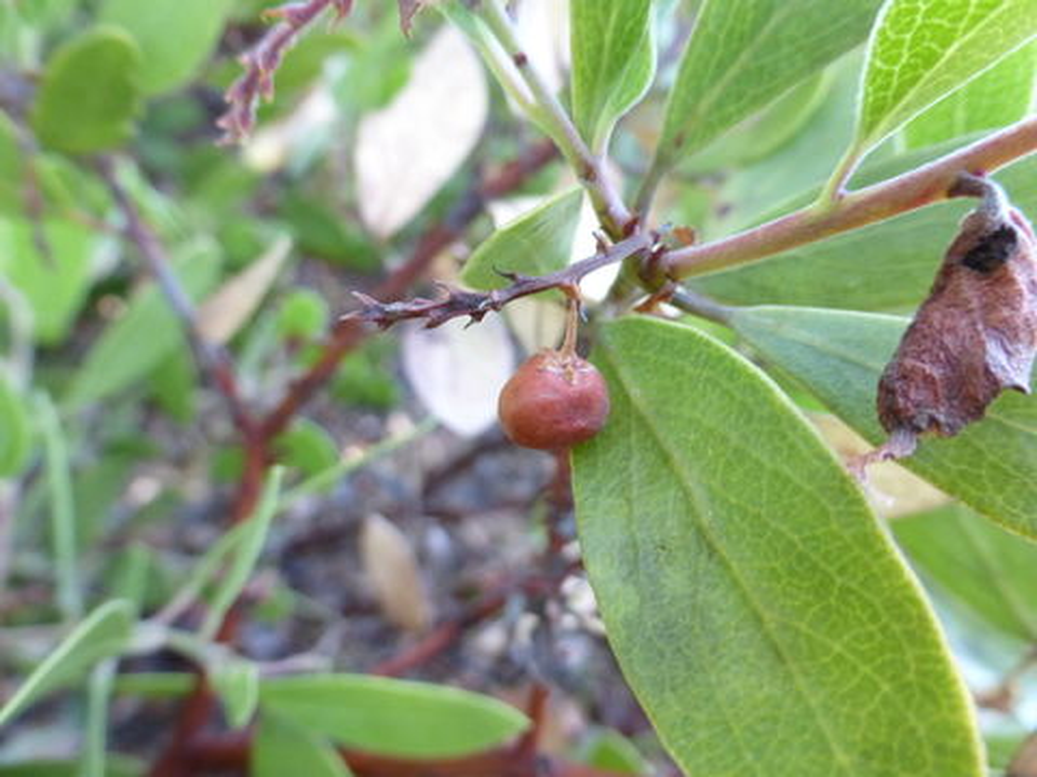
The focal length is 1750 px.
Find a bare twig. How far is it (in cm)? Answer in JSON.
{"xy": [495, 296], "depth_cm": 12.5}
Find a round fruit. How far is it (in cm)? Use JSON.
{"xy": [554, 402], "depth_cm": 13.5}
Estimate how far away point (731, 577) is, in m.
0.133
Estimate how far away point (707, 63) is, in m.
0.152
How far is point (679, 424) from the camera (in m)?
0.137
